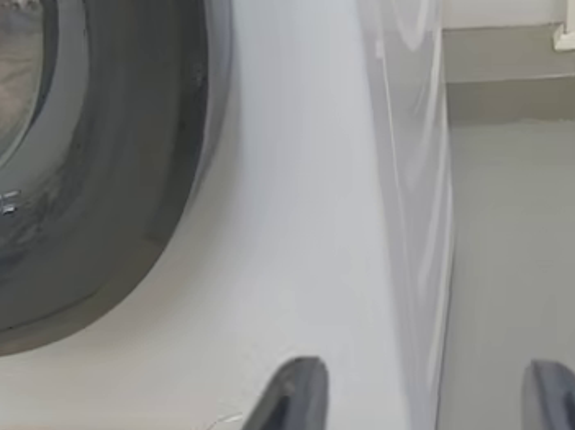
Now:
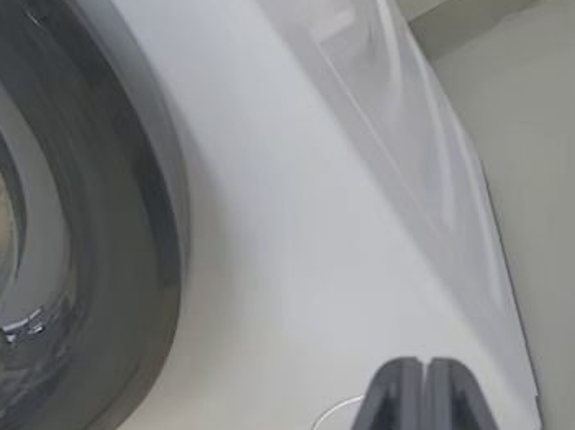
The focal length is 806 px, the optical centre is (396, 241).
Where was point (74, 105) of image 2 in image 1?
[153, 41]
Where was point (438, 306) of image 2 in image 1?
[386, 357]
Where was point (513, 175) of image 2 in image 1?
[475, 266]
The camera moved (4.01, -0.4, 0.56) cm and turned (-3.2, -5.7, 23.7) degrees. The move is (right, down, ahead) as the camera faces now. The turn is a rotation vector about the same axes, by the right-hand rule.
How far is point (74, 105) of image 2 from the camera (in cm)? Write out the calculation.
Same point in image 1: (153, 41)
Lens distortion: small
Without the rotation = (153, 41) rotated by (3.2, 5.7, -23.7) degrees = (167, 98)
Disparity in x = 167 − 74 = 93 px
Pixels from centre = 167 − 396 = -229 px
Depth = (focal length × move right − pixels from centre × move ahead) ÷ disparity = (806 × 4.01 − (-229) × 0.56) ÷ 93 = (3232.06 − (-128.24)) ÷ 93 = 3360.3 ÷ 93 = 36.1 cm
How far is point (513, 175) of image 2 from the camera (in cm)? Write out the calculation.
Same point in image 1: (475, 266)
Lens distortion: small
Without the rotation = (475, 266) rotated by (3.2, 5.7, -23.7) degrees = (549, 171)
Disparity in x = 549 − 513 = 36 px
Pixels from centre = 549 − 396 = 153 px
Depth = (focal length × move right − pixels from centre × move ahead) ÷ disparity = (806 × 4.01 − 153 × 0.56) ÷ 36 = (3232.06 − 85.68) ÷ 36 = 3146.38 ÷ 36 = 87.4 cm
